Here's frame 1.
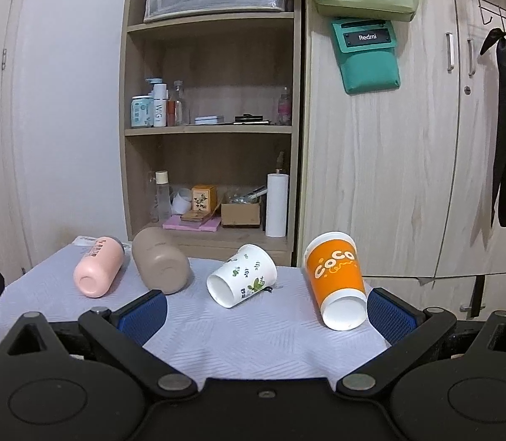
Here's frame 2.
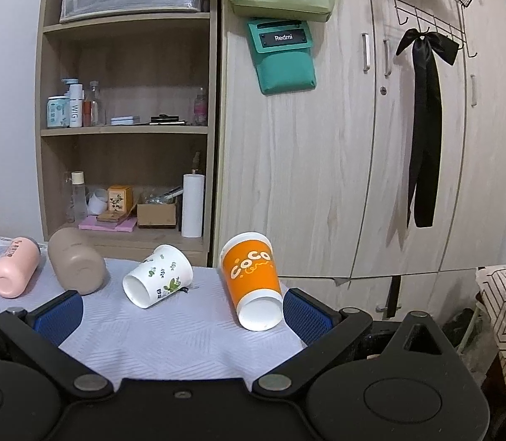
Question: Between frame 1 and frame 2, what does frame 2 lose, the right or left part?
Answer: left

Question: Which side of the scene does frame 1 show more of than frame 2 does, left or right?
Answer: left

